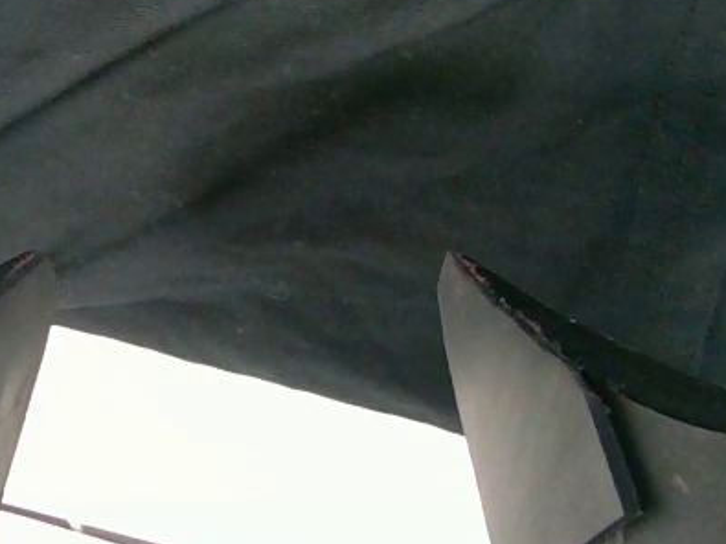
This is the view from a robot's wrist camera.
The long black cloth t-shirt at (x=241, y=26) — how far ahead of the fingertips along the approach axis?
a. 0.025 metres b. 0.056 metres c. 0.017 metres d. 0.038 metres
b
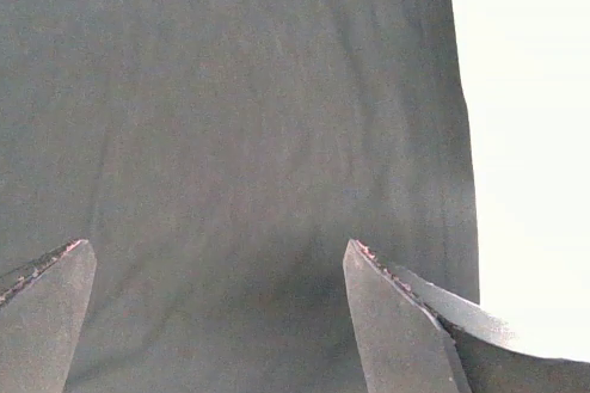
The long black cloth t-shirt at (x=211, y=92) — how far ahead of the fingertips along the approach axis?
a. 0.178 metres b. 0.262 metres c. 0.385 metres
a
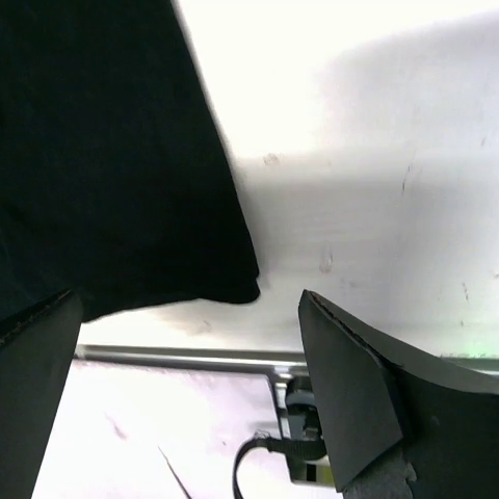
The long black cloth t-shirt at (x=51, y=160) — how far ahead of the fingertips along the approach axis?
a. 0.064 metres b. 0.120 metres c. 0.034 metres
a
